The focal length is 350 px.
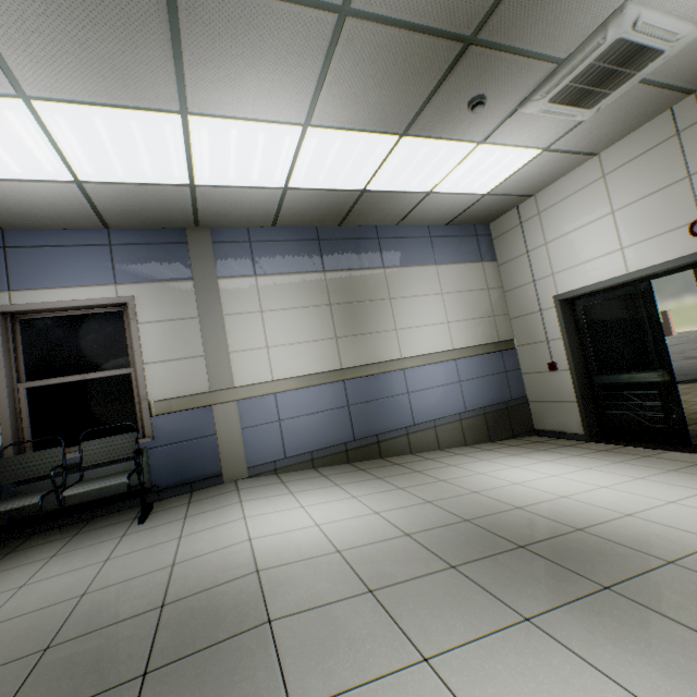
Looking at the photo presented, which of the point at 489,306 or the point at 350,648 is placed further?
the point at 489,306

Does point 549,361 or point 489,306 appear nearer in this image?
point 549,361

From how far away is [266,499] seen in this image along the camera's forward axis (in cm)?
345

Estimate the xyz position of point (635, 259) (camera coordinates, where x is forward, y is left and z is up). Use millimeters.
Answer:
(4383, -3609, 1116)

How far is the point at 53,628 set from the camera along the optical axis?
6.02 feet

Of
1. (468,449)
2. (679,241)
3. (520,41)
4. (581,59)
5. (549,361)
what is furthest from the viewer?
(549,361)

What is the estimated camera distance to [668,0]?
2.54 metres

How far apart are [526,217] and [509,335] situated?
200 centimetres

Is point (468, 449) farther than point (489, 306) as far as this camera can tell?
No

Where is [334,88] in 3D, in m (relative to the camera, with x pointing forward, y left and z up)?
(2.78, 0.11, 2.07)

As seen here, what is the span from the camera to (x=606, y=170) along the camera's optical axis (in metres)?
4.55

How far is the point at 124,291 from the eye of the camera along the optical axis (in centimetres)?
421

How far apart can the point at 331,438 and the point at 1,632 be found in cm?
341

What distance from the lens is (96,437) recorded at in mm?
4020

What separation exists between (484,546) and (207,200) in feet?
13.9

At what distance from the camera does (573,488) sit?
10.3ft

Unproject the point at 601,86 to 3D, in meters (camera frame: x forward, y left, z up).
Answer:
(3.22, -2.34, 2.42)

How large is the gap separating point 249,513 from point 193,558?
719 millimetres

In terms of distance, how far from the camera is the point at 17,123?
101 inches

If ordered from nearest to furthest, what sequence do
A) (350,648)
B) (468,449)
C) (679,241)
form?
1. (350,648)
2. (679,241)
3. (468,449)

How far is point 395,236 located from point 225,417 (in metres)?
3.79

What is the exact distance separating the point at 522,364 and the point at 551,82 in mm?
4281

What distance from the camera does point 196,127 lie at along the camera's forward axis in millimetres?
2918
